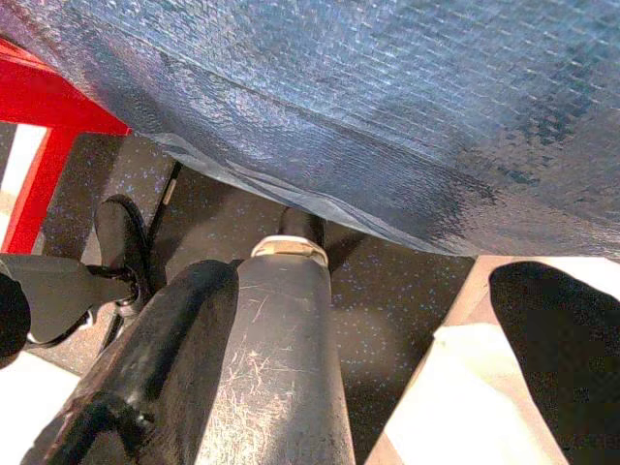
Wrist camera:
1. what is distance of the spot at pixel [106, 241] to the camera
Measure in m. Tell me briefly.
Looking through the camera, the spot at pixel [106, 241] is about 0.60 m away.
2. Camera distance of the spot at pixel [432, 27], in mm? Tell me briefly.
The depth of the spot at pixel [432, 27] is 73 mm.
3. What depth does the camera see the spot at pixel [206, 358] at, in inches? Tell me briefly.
The z-distance from the camera to the spot at pixel [206, 358] is 3 in.
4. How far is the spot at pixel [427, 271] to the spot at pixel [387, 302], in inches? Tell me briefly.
The spot at pixel [427, 271] and the spot at pixel [387, 302] are 3 in apart.
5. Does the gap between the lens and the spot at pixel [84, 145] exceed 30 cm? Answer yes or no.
yes
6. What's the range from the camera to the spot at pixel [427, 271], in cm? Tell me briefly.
The range from the camera to the spot at pixel [427, 271] is 61 cm.
